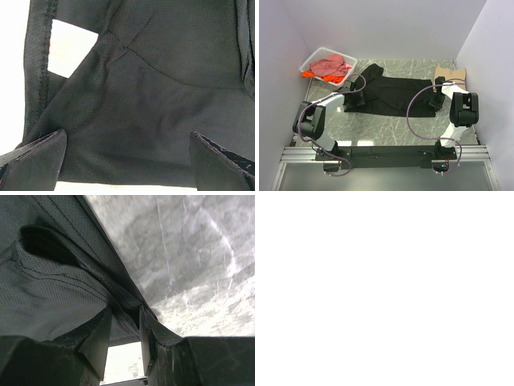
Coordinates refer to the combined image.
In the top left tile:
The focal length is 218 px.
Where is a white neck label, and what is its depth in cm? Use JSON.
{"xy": [72, 47], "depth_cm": 13.0}
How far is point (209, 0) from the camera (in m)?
0.14
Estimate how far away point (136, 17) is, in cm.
13.3
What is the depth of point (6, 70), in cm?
12.7
